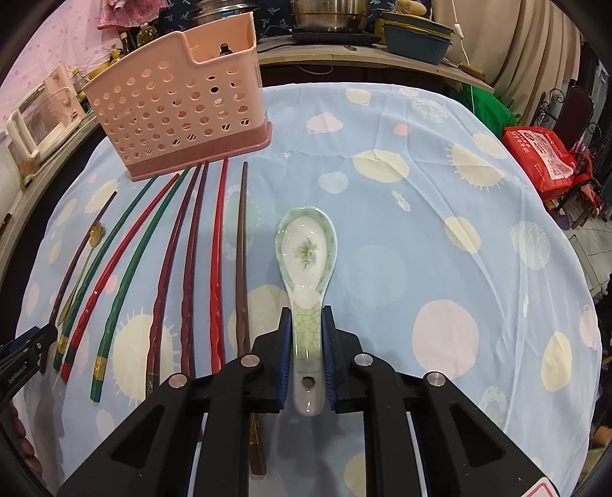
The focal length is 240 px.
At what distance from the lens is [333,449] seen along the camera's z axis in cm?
9.1

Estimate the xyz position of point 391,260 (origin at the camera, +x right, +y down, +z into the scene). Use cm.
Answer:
(5.3, 0.2, 14.5)

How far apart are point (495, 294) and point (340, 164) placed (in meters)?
0.163

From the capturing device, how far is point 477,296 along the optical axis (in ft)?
0.411

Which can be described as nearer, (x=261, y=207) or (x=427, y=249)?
(x=427, y=249)

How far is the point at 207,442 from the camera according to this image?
0.138 feet

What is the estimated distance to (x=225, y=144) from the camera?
21.2 centimetres

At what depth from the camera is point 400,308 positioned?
12.8 cm

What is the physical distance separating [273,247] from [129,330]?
0.125 m

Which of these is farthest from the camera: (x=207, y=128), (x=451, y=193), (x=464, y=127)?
(x=464, y=127)

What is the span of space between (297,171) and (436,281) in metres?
0.142

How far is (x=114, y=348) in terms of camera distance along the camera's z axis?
12.1 cm

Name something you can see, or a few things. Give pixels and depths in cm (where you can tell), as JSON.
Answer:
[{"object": "pink perforated holder", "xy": [176, 111], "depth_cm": 16.6}, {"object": "red bag", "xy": [543, 153]}, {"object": "green-white ceramic spoon", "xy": [306, 249], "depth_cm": 13.9}]

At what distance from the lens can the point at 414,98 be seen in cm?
25.7

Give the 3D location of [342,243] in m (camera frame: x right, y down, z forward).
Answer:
(0.022, -0.009, 0.154)

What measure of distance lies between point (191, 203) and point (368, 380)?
0.193 metres

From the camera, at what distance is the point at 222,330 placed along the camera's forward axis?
0.129 meters
